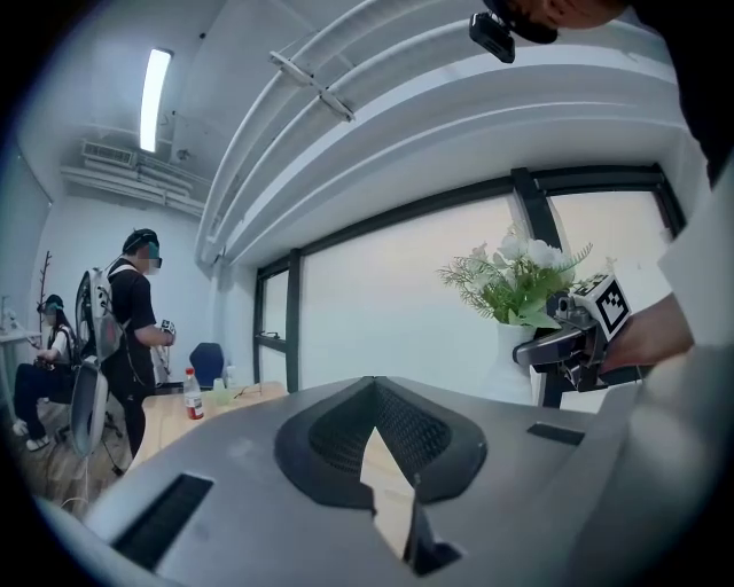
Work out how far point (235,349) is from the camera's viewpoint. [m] 1.673
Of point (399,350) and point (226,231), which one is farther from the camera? point (226,231)
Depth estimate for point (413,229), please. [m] 0.942
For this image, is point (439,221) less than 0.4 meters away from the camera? Nope.
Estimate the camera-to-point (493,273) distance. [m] 0.208
